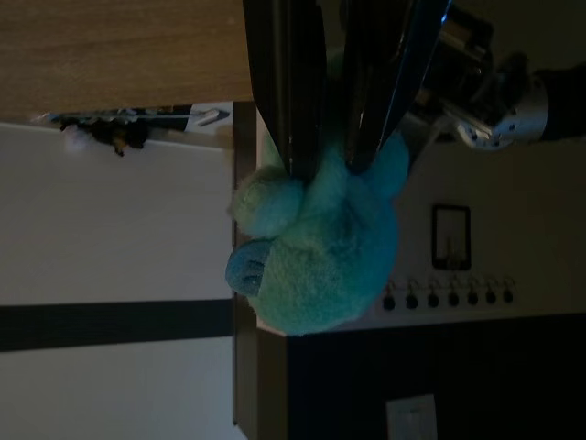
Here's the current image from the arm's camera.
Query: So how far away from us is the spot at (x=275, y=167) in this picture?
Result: 9.8 centimetres, roughly.
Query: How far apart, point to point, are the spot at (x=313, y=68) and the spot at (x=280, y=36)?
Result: ~0.8 centimetres
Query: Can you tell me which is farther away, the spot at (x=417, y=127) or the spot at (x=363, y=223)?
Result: The spot at (x=417, y=127), by depth.
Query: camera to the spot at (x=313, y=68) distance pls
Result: I'd estimate 6.5 centimetres.
